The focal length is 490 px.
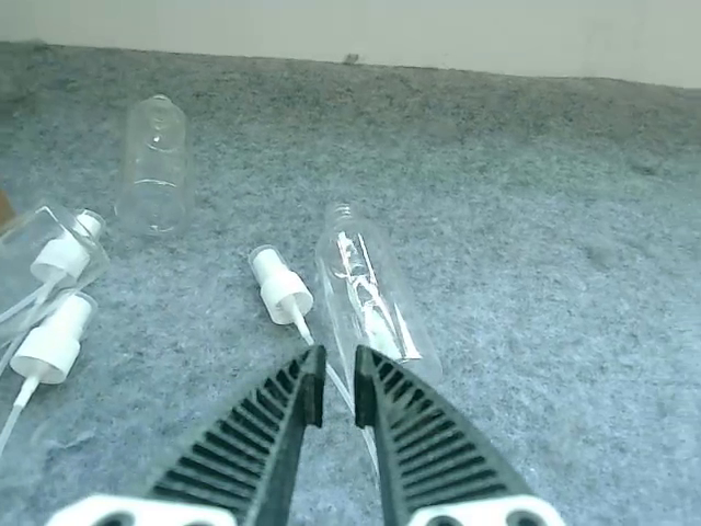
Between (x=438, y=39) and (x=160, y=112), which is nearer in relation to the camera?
(x=160, y=112)

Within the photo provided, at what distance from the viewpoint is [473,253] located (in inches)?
11.55

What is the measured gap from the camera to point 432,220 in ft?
1.017

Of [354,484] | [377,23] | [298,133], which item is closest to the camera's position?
[354,484]

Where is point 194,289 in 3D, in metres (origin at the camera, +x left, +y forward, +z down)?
(0.089, 0.262, 0.014)

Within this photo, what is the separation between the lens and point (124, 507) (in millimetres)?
68

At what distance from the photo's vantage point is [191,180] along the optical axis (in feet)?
1.050

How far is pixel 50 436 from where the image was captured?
20.8cm

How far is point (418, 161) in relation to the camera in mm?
348

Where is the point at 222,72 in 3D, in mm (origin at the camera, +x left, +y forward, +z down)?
(115, 407, -157)

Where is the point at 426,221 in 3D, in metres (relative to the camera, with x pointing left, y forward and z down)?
(-0.040, 0.309, -0.026)

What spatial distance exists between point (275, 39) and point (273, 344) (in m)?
0.288

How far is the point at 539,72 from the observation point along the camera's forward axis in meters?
0.439

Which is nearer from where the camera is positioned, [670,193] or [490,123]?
[670,193]

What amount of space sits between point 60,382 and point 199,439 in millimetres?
172

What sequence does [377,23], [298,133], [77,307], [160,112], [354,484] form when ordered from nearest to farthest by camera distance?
[354,484] < [77,307] < [160,112] < [298,133] < [377,23]

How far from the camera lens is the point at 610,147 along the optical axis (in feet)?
1.226

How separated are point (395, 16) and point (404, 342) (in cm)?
30.4

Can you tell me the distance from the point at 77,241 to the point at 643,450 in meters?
0.291

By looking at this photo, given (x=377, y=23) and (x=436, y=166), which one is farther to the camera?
(x=377, y=23)

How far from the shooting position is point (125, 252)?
0.276 m

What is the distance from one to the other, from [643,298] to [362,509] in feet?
0.639

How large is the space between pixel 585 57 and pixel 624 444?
0.338 m
